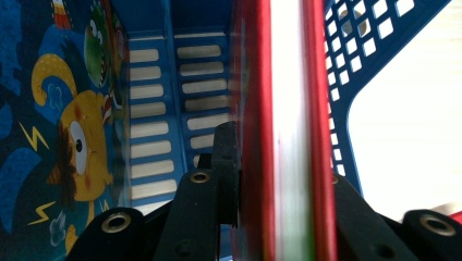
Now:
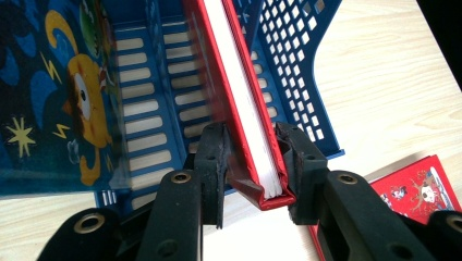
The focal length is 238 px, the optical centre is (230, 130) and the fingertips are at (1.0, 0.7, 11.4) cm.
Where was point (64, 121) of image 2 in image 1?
[49, 196]
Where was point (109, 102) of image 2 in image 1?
[113, 136]
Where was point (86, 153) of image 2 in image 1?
[76, 219]
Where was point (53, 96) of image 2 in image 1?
[35, 172]
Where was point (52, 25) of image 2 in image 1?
[42, 75]
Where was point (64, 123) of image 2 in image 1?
[48, 200]
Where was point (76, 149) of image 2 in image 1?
[63, 223]
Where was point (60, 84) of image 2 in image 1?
[47, 150]
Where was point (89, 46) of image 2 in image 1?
[94, 76]
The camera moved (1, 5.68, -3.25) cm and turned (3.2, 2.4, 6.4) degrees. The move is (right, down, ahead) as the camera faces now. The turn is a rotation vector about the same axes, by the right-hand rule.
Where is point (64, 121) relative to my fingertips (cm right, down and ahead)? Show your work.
Match in image 1: (49, 196)
Lens distortion: small
Corrected for the turn = (49, 196) rotated by (-3.2, -2.4, -6.4) degrees = (39, 235)
Disparity in y = 235 - 121 = 114 px
Pixels from centre = 235 - 130 = 105 px
Depth = (focal length * move down - pixels from centre * move ahead) / disparity = (238 * 5.68 - 105 * (-3.25)) / 114 = (1351.84 - (-341.25)) / 114 = 1693.09 / 114 = 14.9 cm
Right of the camera = (x - centre x) * depth / focal length = (64 - 230) * 14.9 / 238 = -10.4 cm
Down from the camera = (y - centre y) * depth / focal length = (121 - 130) * 14.9 / 238 = -0.6 cm
From the fingertips = (right, down, depth) - fingertips = (-10.4, -0.6, 14.9) - (1.0, 0.7, 11.4) = (-11.4, -1.3, 3.5) cm
Between the fingers? no
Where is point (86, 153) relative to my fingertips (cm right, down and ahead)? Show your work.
Match in image 1: (76, 219)
Lens distortion: small
Corrected for the turn = (76, 219) rotated by (-3.2, -2.4, -6.4) degrees = (70, 256)
Disparity in y = 256 - 153 = 103 px
Pixels from centre = 256 - 130 = 126 px
Depth = (focal length * move down - pixels from centre * move ahead) / disparity = (238 * 5.68 - 126 * (-3.25)) / 103 = (1351.84 - (-409.5)) / 103 = 1761.34 / 103 = 17.1 cm
Right of the camera: about -10.5 cm
Down from the camera: about 1.7 cm
From the fingertips = (right, down, depth) - fingertips = (-10.5, 1.7, 17.1) - (1.0, 0.7, 11.4) = (-11.5, 1.0, 5.7) cm
Between the fingers? no
